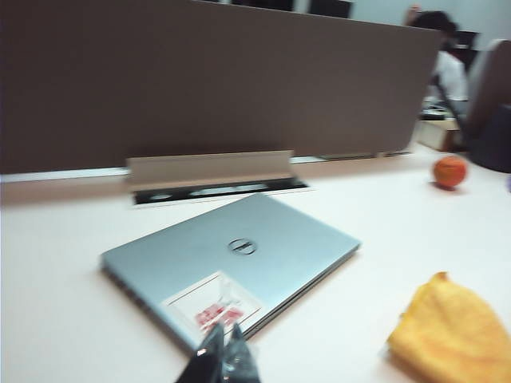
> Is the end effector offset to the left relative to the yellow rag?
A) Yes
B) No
A) Yes
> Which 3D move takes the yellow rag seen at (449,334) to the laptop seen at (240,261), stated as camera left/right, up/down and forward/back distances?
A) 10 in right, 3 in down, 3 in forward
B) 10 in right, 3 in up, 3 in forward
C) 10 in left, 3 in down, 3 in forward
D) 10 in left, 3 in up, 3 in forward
D) 10 in left, 3 in up, 3 in forward
